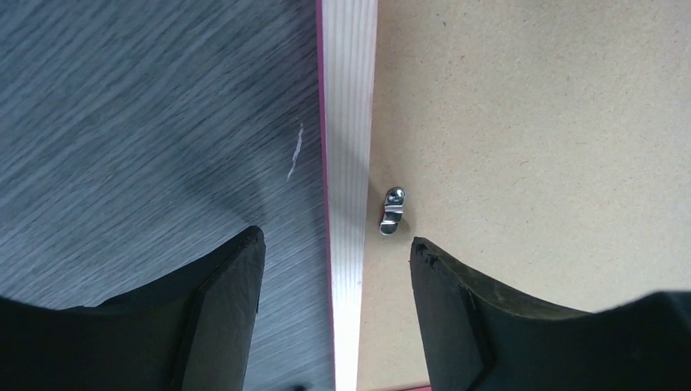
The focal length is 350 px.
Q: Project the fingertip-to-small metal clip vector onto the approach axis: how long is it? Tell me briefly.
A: Approx. 1.2 cm.
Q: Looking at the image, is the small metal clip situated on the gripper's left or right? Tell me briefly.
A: Going by the photo, right.
